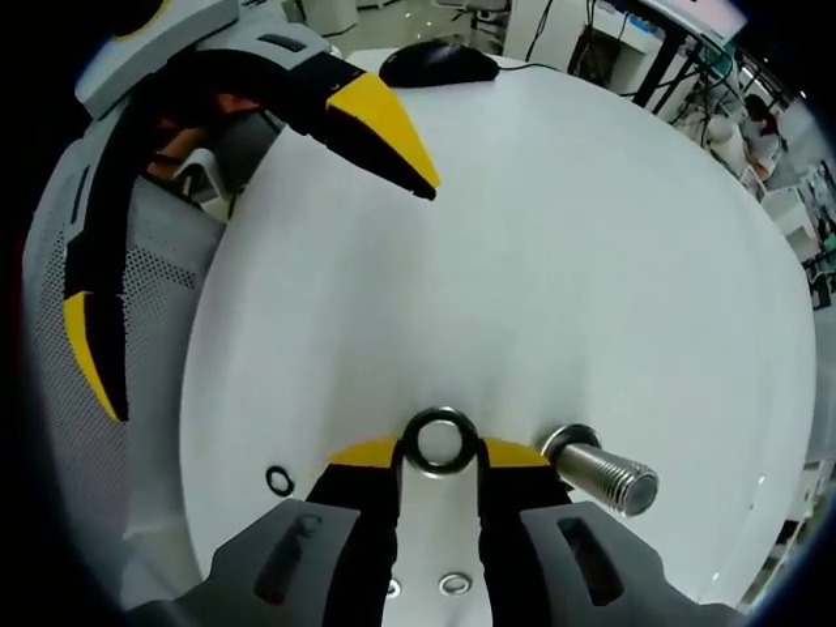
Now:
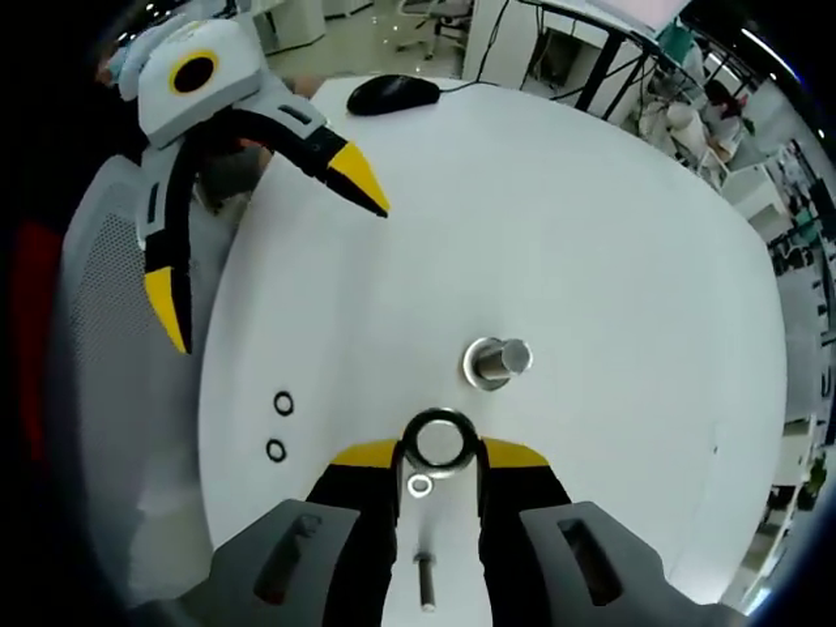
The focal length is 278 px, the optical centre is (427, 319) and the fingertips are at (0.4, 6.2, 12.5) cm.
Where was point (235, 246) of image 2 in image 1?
[224, 241]
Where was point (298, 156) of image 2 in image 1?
[285, 100]
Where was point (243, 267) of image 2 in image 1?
[233, 262]
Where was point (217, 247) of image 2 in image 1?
[201, 251]
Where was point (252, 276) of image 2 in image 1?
[244, 273]
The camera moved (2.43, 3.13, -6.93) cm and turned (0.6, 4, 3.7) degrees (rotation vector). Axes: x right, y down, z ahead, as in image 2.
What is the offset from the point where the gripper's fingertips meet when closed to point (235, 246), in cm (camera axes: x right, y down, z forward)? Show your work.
In image 1: (224, 241)
Lens distortion: large, but it mostly cancels out here
Corrected for the turn = (224, 241) rotated by (-0.6, -4, -3.7) degrees = (188, 254)
Shift in x = 188 − 235 = -47 px
Pixels from centre = 188 − 427 = -239 px
Depth = (focal length × move right − pixels from centre × move ahead) ÷ shift = (278 × 2.43 − (-239) × (-6.93)) ÷ (-47) = (675.54 − 1656.27) ÷ (-47) = -980.73 ÷ (-47) = 20.9 cm
Right of the camera ≈ -17.9 cm
Down from the camera ≈ -6.9 cm
From the fingertips = (right, down, depth) − fingertips = (-17.9, -6.9, 20.9) − (0.4, 6.2, 12.5) = (-18.3, -13.1, 8.4) cm
Would closing now pinch that exact spot? no
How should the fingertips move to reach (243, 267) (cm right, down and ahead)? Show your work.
In image 1: (233, 262)
Lens distortion: large, but it mostly cancels out here
Corrected for the turn = (233, 262) rotated by (-0.6, -4, -3.7) degrees = (200, 276)
Shift in x = 200 − 243 = -43 px
Pixels from centre = 200 − 427 = -227 px
Depth = (focal length × move right − pixels from centre × move ahead) ÷ shift = (278 × 2.43 − (-227) × (-6.93)) ÷ (-43) = (675.54 − 1573.11) ÷ (-43) = -897.57 ÷ (-43) = 20.9 cm
Right of the camera ≈ -16.7 cm
Down from the camera ≈ -4.7 cm
From the fingertips = (right, down, depth) − fingertips = (-16.7, -4.7, 20.9) − (0.4, 6.2, 12.5) = (-17.1, -10.9, 8.4) cm
Would closing now pinch that exact spot? no
